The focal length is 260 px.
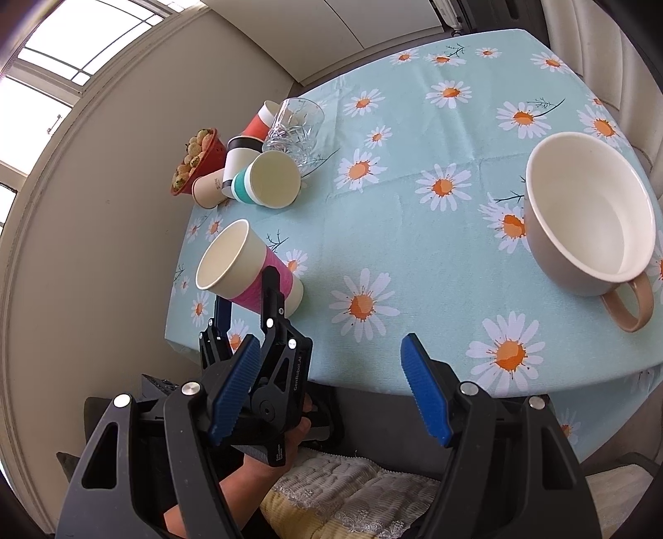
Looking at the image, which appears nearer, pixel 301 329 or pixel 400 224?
pixel 400 224

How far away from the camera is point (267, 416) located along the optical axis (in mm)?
175

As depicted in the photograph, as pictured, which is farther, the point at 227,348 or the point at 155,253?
the point at 155,253

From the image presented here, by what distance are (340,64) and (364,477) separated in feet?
6.143

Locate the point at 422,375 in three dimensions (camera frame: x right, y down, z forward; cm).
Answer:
(3.6, 3.8, 8.8)

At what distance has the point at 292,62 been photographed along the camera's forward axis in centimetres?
117.2

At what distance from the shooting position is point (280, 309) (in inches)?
7.95

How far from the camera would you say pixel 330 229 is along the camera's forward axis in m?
0.274

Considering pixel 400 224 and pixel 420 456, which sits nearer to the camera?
pixel 400 224

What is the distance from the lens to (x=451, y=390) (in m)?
0.074

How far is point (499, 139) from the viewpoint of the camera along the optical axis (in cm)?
18.2

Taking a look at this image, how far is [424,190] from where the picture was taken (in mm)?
220

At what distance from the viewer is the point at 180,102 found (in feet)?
2.399

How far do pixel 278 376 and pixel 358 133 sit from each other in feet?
0.972

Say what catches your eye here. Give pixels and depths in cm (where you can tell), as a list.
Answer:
- cup (245, 269): 20.2 cm
- clear glass (296, 128)
- beige mug (589, 220)

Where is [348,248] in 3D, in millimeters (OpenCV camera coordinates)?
(20, -28, 253)

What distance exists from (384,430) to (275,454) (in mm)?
488

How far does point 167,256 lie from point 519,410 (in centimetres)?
92.0
